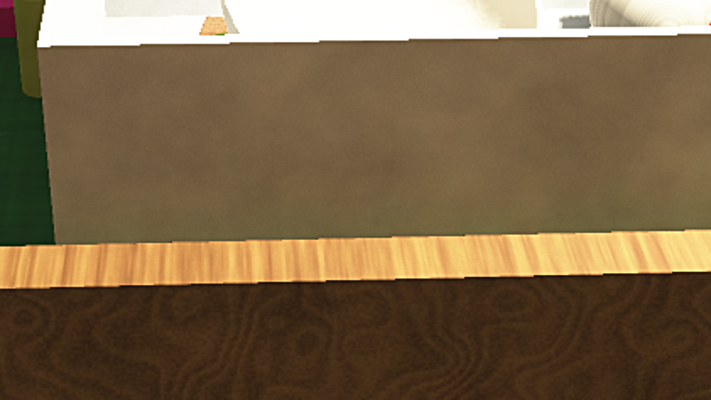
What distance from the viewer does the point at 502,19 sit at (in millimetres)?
740

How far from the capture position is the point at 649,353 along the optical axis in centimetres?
44.9

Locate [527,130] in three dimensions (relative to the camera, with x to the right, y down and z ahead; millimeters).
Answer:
(73, -29, 641)

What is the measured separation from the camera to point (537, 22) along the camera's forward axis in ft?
2.330

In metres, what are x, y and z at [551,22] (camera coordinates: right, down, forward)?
(0.115, -0.104, 0.881)

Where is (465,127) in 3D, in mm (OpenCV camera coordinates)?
(46, -31, 637)

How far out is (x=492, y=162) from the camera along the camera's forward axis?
64.8cm

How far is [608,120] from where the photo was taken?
0.641 metres

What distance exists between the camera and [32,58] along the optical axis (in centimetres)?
78.5

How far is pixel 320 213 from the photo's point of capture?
0.655 metres

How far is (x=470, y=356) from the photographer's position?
444 mm

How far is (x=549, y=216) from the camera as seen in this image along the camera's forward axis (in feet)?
2.188
